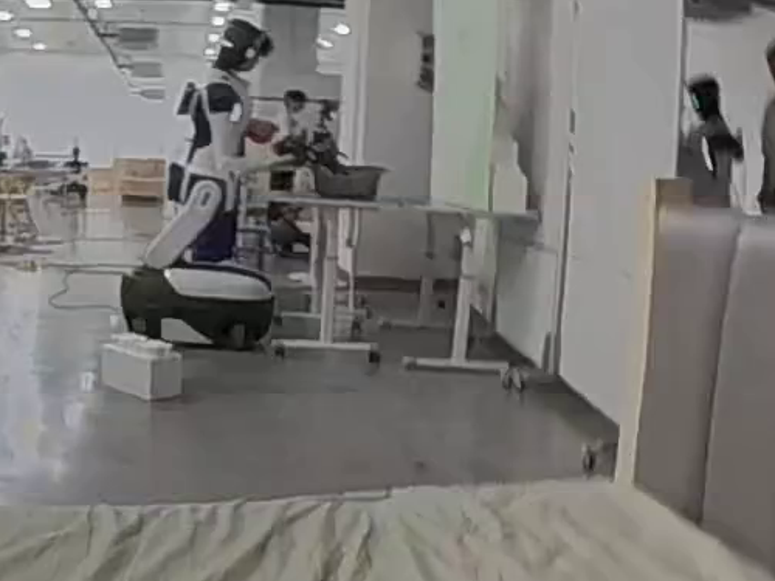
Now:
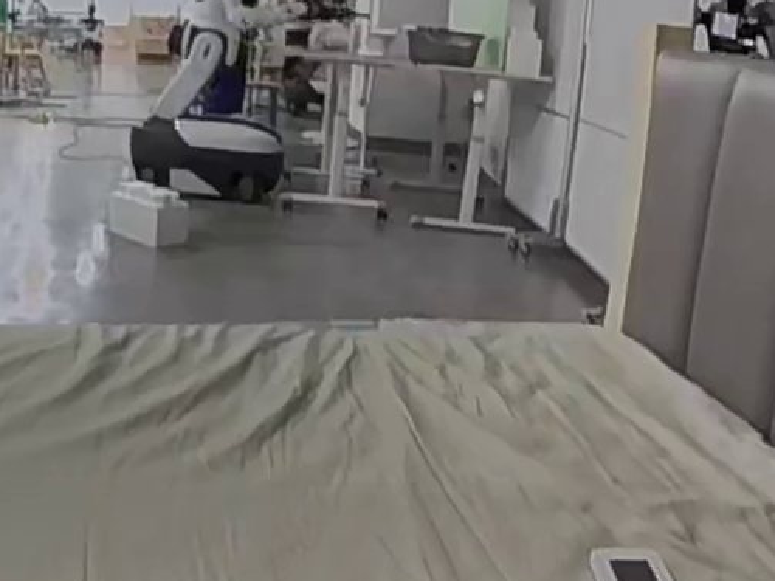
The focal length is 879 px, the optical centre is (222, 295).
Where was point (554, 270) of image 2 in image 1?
[548, 404]
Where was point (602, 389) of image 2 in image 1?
[621, 551]
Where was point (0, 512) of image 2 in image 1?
out of view
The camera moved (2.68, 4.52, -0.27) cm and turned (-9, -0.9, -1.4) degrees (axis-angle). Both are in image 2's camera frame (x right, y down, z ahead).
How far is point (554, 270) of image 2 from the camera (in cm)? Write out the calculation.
Same point in image 1: (548, 404)
Lens distortion: too large to triangulate
Depth by eye ~ 332.2 cm
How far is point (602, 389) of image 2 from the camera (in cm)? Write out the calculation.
Same point in image 1: (621, 551)
Lens distortion: too large to triangulate
Depth by eye ~ 84.8 cm
